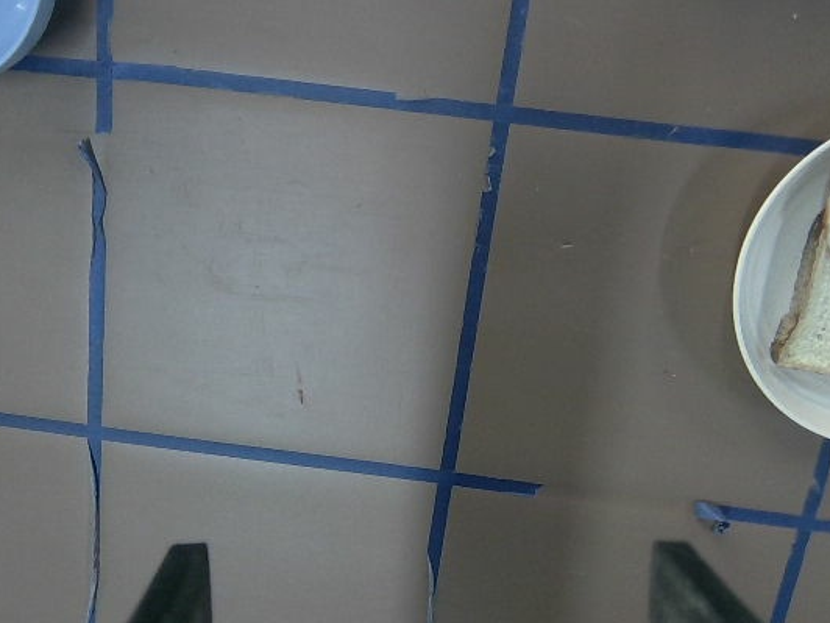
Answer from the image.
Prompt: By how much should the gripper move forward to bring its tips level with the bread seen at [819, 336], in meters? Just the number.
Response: 0.271

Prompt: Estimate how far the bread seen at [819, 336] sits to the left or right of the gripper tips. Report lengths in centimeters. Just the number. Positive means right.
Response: +25.3

